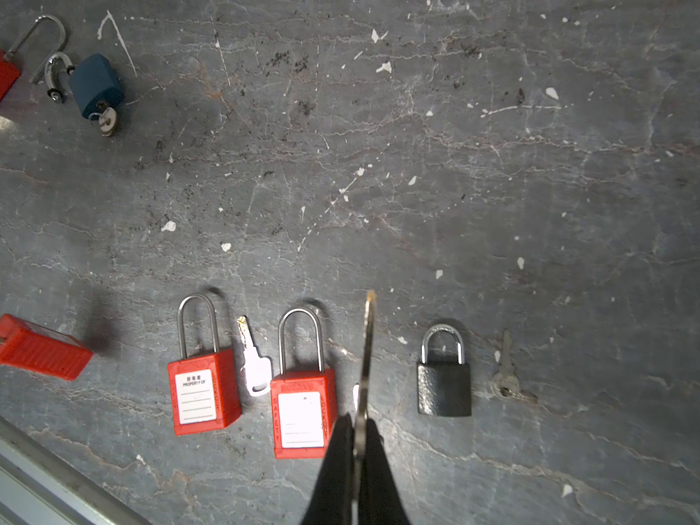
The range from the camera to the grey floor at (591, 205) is 181 millimeters.
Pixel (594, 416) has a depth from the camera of 172 millimeters.
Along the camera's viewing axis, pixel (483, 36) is 201 millimeters out.
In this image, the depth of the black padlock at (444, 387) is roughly 178 millimeters.
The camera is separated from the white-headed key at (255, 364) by 213 millimeters.
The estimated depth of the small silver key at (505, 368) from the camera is 181 millimeters.
